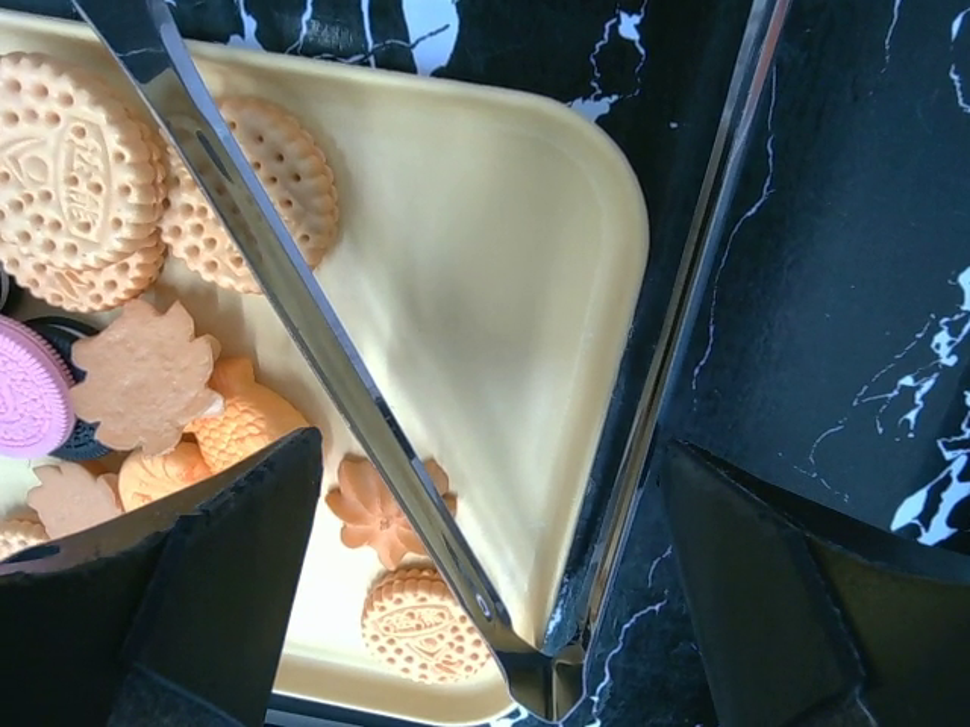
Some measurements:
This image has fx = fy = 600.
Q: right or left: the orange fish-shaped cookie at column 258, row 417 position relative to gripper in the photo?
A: left
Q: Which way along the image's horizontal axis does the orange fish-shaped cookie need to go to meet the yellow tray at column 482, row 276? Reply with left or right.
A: right
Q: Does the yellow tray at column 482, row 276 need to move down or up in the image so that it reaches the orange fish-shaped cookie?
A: down
